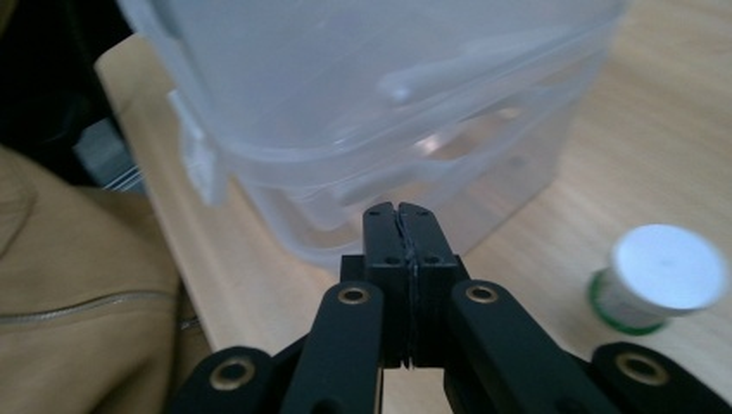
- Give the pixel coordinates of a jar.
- (660, 276)
